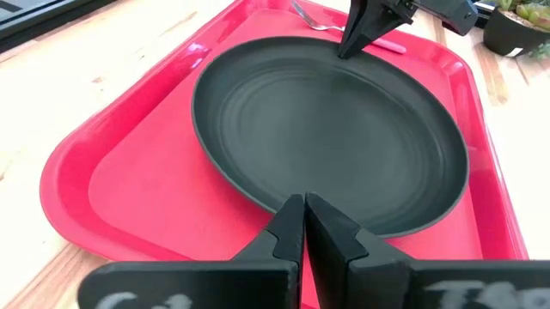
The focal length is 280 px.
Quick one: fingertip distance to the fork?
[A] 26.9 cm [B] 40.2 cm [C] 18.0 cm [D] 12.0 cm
B
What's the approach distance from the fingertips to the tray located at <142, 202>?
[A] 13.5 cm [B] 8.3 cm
B
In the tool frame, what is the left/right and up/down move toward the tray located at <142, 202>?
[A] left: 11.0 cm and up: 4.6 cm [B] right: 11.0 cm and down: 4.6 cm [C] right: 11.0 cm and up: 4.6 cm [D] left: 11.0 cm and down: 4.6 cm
D
